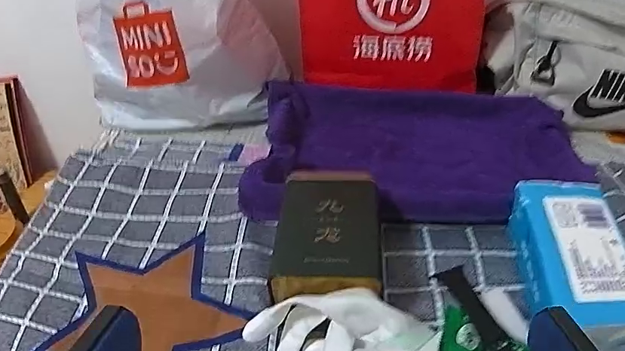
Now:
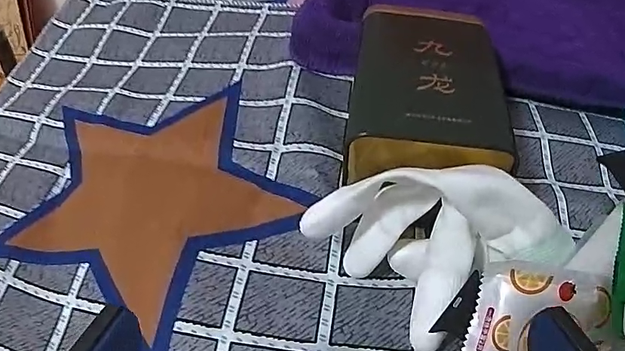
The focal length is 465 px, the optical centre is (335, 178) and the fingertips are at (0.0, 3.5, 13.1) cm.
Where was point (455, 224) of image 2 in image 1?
[338, 328]
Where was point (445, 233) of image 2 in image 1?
[333, 334]
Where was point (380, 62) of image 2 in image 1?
[292, 220]
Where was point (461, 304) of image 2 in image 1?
out of view
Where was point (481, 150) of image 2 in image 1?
[358, 278]
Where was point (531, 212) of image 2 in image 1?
[386, 316]
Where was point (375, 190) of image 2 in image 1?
[284, 310]
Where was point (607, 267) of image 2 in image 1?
[437, 347]
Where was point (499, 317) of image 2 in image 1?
out of view
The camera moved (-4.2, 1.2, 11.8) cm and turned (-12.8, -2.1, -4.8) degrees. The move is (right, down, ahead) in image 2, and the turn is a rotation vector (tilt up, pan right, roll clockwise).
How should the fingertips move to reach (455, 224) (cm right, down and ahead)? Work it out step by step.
Match in image 1: (338, 328)
Lens distortion: small
Without the rotation = (338, 328) rotated by (12.8, 2.1, 4.8) degrees = (347, 220)
Shift in x = 347 - 455 = -108 px
Pixels from centre = 347 - 335 = 12 px
Depth = (focal length × move right - pixels from centre × move ahead) / shift = (465 × (-4.2) - 12 × 11.8) / (-108) = (-1953 - 141.6) / (-108) = -2094.6 / (-108) = 19.4 cm
Right of the camera = (x - centre x) × depth / focal length = (455 - 335) × 19.4 / 465 = 5.0 cm
Down from the camera = (y - centre y) × depth / focal length = (224 - 178) × 19.4 / 465 = 1.9 cm
Offset = (right, down, depth) - fingertips = (5.0, 1.9, 19.4) - (0.0, 3.5, 13.1) = (5.0, -1.6, 6.3) cm
Would closing now pinch that exact spot? no
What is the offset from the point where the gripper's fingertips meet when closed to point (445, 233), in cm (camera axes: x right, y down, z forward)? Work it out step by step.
Match in image 1: (333, 334)
Lens distortion: small
Without the rotation = (333, 334) rotated by (12.8, 2.1, 4.8) degrees = (342, 225)
Shift in x = 342 - 445 = -103 px
Pixels from centre = 342 - 335 = 7 px
Depth = (focal length × move right - pixels from centre × move ahead) / shift = (465 × (-4.2) - 7 × 11.8) / (-103) = (-1953 - 82.6) / (-103) = -2035.6 / (-103) = 19.8 cm
Right of the camera ≈ 4.8 cm
Down from the camera ≈ 2.4 cm
Offset = (right, down, depth) - fingertips = (4.8, 2.4, 19.8) - (0.0, 3.5, 13.1) = (4.8, -1.1, 6.7) cm
Would closing now pinch that exact spot? no
